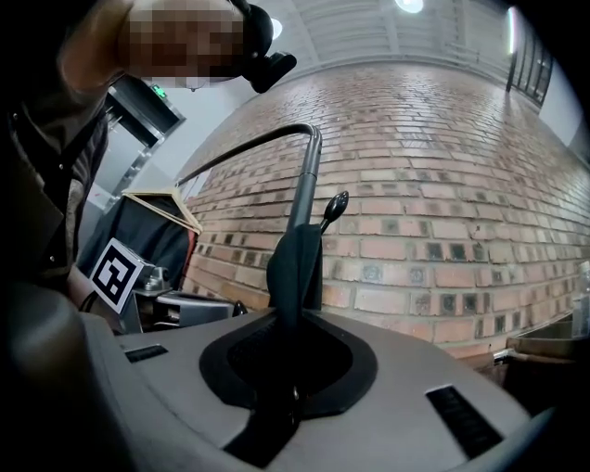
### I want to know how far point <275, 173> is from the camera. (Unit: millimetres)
roughly 595 millimetres

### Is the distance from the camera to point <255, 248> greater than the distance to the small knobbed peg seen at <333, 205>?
yes

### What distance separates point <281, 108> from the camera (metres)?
roughly 1.091 metres

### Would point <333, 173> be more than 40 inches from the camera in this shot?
no

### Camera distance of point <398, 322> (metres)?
roughly 0.230 metres

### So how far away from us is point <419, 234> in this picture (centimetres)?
roughly 28.0 centimetres

